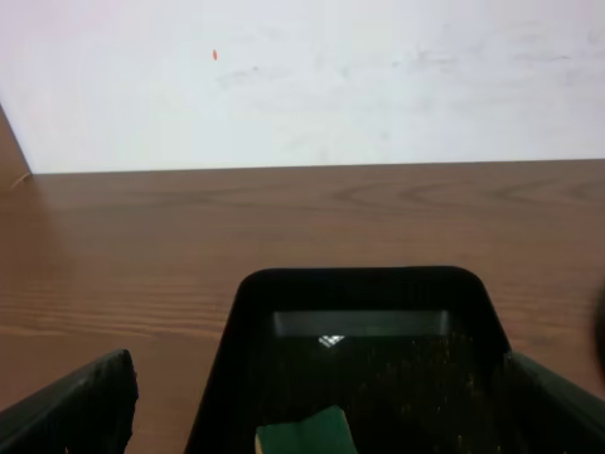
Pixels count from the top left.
### What's the depth to the surface at (294, 143)?
59.5 centimetres

### What is the depth value of the surface at (545, 307)?
32.9 centimetres

### Need the farther of the surface at (198, 29) and the surface at (338, 394) from the camera.
The surface at (198, 29)

